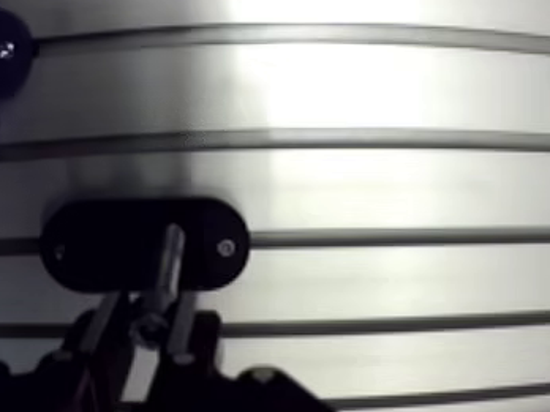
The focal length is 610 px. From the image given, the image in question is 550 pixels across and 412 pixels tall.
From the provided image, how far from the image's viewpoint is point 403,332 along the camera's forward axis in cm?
31.6

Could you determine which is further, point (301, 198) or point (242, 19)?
point (301, 198)

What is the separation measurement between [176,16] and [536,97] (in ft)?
0.583

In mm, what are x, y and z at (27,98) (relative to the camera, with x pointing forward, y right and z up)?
(272, -118, 54)

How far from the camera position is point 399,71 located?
0.903 ft

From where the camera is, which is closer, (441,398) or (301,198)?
(301,198)

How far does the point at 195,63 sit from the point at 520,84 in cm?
15.7

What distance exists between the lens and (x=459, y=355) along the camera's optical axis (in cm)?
32.1

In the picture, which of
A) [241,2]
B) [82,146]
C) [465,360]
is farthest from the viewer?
[465,360]

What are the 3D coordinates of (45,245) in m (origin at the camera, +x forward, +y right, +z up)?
(0.283, -0.113, -0.018)

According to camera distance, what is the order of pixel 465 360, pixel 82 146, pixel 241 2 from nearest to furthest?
pixel 241 2 < pixel 82 146 < pixel 465 360

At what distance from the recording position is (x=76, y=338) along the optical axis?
0.153m

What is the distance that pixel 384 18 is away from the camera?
267 millimetres

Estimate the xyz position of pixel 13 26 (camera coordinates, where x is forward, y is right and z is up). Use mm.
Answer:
(255, -121, 86)

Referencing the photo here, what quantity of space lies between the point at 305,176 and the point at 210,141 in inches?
1.89

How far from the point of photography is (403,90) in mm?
278

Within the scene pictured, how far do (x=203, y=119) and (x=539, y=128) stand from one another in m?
0.166

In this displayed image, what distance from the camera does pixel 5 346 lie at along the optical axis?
31.2cm

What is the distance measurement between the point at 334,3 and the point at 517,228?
0.150 m

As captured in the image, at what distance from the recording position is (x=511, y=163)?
0.290m

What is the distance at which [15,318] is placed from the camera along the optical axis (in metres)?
0.305

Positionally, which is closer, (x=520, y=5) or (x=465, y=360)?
(x=520, y=5)

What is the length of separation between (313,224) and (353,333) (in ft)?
0.216
